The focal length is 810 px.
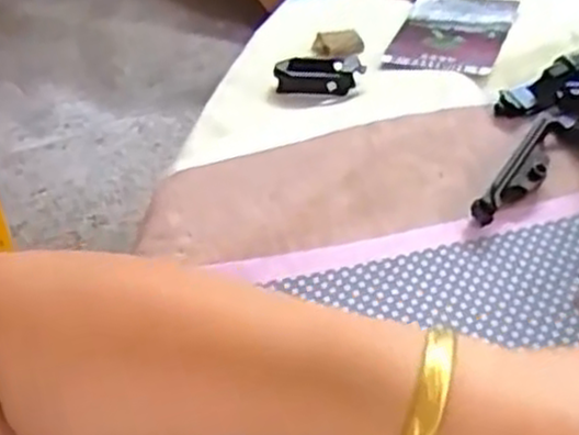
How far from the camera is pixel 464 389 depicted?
233 mm

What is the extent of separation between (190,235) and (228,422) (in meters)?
0.127

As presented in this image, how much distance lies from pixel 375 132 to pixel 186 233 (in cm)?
11.5

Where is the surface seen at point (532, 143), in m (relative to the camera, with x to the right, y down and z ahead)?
(0.118, -0.036, 0.420)

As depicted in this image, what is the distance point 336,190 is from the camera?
399 mm

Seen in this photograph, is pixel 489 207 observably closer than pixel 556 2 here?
Yes

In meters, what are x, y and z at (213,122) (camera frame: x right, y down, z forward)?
(-0.043, -0.053, 0.452)

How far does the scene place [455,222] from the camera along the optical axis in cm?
39.7

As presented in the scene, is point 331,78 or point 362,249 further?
point 331,78

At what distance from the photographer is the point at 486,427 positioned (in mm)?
227

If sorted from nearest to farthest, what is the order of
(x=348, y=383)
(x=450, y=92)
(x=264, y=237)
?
(x=348, y=383) < (x=264, y=237) < (x=450, y=92)

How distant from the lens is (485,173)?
1.384 feet

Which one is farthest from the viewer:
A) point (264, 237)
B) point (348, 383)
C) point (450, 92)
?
point (450, 92)

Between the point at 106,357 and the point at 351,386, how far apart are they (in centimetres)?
9.1

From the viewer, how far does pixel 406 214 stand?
0.397 meters

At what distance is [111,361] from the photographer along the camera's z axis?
28.2 cm

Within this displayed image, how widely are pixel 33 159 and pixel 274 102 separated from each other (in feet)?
4.493

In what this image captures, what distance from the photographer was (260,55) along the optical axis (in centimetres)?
48.7

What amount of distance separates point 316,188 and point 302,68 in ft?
0.324

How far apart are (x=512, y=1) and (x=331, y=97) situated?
14.3 cm

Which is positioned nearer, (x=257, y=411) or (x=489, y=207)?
(x=257, y=411)

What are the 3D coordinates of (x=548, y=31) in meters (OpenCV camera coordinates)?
(0.147, -0.106, 0.495)

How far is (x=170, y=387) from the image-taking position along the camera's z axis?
0.896 ft
